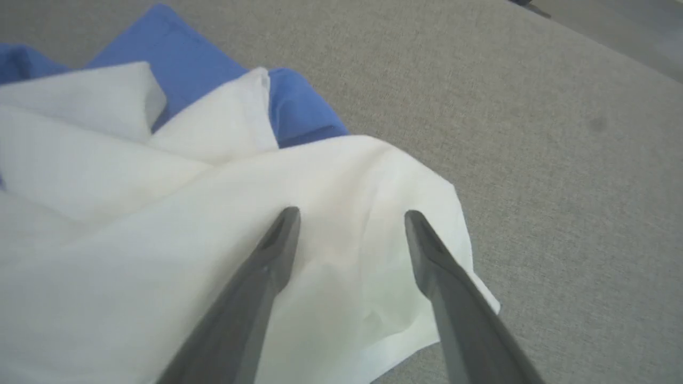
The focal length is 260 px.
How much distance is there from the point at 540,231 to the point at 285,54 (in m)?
0.206

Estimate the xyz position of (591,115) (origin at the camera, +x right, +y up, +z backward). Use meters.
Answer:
(0.188, 0.057, -0.192)

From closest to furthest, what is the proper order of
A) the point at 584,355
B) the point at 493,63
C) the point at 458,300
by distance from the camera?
the point at 458,300 → the point at 584,355 → the point at 493,63

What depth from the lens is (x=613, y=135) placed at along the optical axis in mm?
190

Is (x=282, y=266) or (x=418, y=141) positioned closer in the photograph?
(x=282, y=266)

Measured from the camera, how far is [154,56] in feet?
0.542

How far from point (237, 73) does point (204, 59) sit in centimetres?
2.4

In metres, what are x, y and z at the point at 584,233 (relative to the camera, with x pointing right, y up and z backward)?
(0.161, -0.029, -0.170)

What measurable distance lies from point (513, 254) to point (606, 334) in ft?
0.265

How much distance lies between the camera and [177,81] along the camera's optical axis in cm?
16.5

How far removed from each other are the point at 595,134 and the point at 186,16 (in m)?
0.309

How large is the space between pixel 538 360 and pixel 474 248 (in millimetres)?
77

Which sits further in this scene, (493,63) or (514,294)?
(493,63)

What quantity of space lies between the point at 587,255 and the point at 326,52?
0.727 feet

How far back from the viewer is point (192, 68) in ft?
0.550

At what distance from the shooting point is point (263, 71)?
0.148m

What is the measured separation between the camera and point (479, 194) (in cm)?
16.9

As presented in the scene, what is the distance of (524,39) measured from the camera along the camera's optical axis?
203 millimetres

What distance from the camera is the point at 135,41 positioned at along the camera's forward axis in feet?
0.540

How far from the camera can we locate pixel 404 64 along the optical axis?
18.6 cm

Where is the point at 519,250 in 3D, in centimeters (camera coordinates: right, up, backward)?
(11.2, -3.8, -16.4)

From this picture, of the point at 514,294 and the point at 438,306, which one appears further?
the point at 514,294

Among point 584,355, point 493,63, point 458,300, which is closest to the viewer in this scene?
point 458,300
